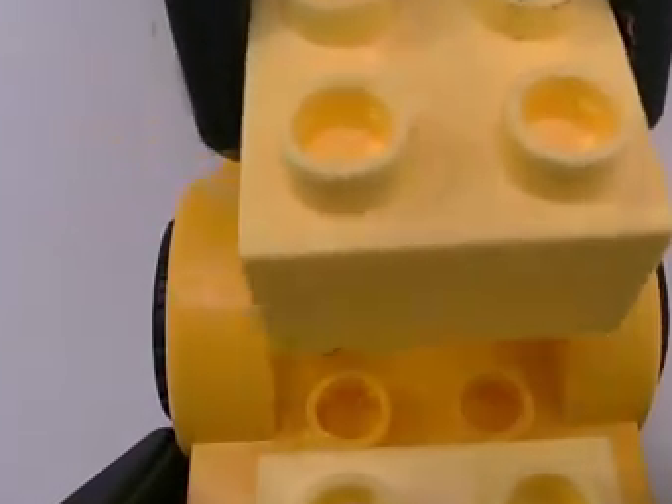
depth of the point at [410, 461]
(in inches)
2.5
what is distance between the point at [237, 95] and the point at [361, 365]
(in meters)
0.029
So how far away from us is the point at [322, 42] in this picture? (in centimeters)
6.3
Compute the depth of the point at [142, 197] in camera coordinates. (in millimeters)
130
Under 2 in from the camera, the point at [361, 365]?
No
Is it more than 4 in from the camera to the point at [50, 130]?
Yes
